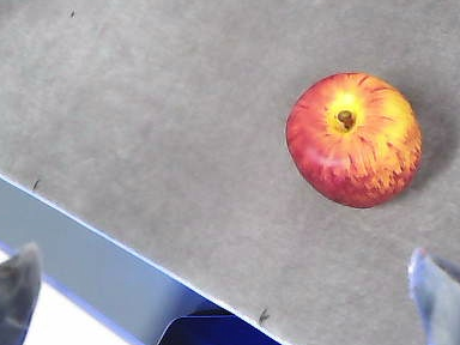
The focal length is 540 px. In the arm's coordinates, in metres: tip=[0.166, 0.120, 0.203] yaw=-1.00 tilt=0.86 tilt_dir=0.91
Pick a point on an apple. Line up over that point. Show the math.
Apple: pixel (355, 138)
Where the gripper would land: (352, 344)
Error right in the picture ≈ 0.020 m
Error up in the picture ≈ 0.093 m
Picture right, in the arm's axes = (cos(yaw), sin(yaw)) = (cos(-1.00), sin(-1.00)) = (0.540, -0.841)
Picture up, in the arm's axes = (-sin(yaw), cos(yaw)) = (0.841, 0.540)
Move = error right × picture right + error up × picture up = 0.020 × (0.540, -0.841) + 0.093 × (0.841, 0.540) = (0.089, 0.033) m
Target = tip + move = (0.166, 0.120) + (0.089, 0.033) = (0.255, 0.153) m
Length of the move = √(0.089² + 0.033²) = 0.095 m
Lined up before moving (within 0.02 m)? 0.095 ≥ 0.02, so no
